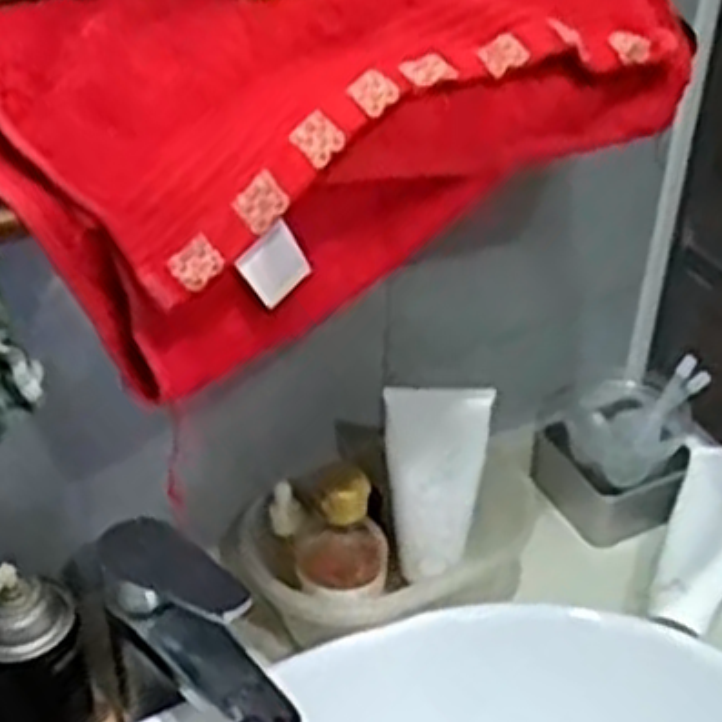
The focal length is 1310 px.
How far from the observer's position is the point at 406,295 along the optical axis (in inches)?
33.16

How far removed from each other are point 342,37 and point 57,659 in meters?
0.37

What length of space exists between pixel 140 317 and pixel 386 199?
0.12 m

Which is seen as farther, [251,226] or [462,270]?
[462,270]

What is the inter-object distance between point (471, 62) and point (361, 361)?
0.996 ft

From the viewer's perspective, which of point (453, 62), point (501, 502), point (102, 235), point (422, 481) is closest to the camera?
point (102, 235)

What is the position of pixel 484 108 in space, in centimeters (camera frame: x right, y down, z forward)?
(5.4, -11.0, 58.3)

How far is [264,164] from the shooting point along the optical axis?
0.53m

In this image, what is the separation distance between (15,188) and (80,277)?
0.137 ft

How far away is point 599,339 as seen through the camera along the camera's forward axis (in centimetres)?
92.2

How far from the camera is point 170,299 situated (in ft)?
1.70

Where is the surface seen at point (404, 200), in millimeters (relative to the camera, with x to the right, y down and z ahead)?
(19, -70, 585)

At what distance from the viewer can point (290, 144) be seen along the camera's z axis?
0.54m

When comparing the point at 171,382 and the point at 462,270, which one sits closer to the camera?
the point at 171,382

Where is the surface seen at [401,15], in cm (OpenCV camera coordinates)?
(1.7, -15.2, 59.1)

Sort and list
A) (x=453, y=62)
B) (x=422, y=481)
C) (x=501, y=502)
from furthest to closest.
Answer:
(x=501, y=502) > (x=422, y=481) > (x=453, y=62)

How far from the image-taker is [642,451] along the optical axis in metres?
0.89

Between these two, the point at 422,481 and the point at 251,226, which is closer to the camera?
the point at 251,226

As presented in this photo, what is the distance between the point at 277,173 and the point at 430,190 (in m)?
0.09

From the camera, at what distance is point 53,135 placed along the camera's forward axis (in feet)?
1.67

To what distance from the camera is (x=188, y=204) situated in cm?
51.6

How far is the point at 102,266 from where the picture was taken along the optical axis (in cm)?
51.0

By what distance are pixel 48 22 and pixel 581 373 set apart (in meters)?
0.50
